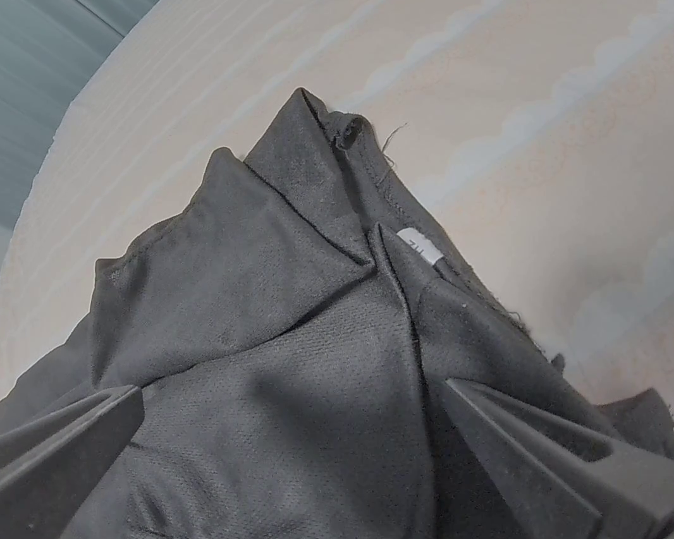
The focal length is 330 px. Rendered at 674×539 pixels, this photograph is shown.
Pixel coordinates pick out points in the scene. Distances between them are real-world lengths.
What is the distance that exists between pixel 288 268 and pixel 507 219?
8.5 centimetres

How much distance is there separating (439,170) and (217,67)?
268 mm

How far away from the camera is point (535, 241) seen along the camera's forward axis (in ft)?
0.349

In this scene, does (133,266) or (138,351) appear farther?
(133,266)

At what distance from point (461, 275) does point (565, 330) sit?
38 millimetres

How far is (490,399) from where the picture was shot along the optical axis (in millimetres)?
82

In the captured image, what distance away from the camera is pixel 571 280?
97mm

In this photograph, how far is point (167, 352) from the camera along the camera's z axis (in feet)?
0.485

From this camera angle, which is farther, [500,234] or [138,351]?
[138,351]

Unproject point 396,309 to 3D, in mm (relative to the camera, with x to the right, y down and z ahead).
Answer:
(20, 13, 109)

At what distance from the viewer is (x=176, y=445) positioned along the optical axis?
0.428ft

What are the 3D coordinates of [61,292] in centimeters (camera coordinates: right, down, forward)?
(-30.9, 3.6, 29.2)

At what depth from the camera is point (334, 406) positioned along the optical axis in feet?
0.359

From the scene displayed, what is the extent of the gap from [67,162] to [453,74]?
2.368ft

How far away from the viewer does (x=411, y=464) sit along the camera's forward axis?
0.300 ft

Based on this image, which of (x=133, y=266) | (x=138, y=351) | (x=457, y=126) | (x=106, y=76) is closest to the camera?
(x=457, y=126)

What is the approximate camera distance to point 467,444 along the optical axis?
8.9 cm

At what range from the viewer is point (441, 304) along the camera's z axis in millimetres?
101

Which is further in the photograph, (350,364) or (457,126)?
(457,126)

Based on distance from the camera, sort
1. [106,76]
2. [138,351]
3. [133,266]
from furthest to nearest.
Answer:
[106,76], [133,266], [138,351]

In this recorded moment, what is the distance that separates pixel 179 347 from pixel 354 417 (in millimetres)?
91

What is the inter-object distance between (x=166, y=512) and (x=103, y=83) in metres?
0.970

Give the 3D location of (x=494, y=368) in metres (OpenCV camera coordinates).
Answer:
(0.045, 0.028, 0.090)
